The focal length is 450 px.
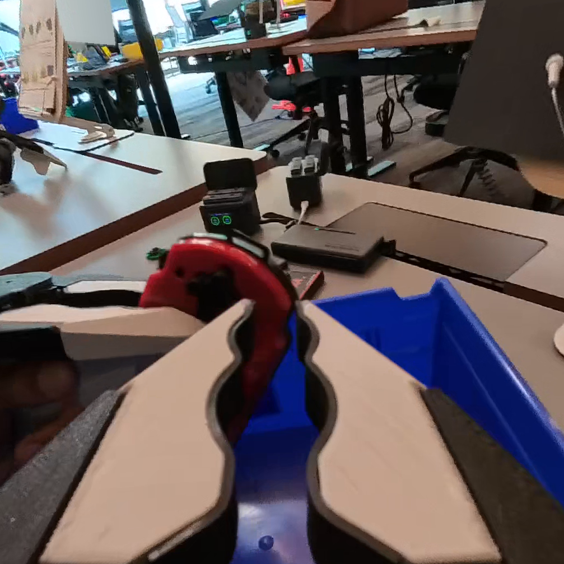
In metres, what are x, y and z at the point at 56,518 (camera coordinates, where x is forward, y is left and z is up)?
(0.064, 0.035, -0.037)

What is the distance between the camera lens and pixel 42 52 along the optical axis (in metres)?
1.198

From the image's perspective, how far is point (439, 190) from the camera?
95.63 inches

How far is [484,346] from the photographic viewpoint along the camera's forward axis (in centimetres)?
23.8

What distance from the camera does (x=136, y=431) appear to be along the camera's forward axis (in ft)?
0.268

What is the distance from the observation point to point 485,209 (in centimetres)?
59.9

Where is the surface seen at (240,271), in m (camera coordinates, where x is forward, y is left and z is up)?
(0.180, 0.016, 0.002)

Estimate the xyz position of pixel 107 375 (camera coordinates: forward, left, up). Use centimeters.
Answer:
(19.5, 7.7, -4.3)

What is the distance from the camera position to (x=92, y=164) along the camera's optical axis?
111.4cm

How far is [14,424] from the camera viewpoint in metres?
0.217

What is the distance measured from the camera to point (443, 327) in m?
0.294

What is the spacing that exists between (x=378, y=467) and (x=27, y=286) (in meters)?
0.215

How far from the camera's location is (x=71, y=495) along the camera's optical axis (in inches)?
2.69
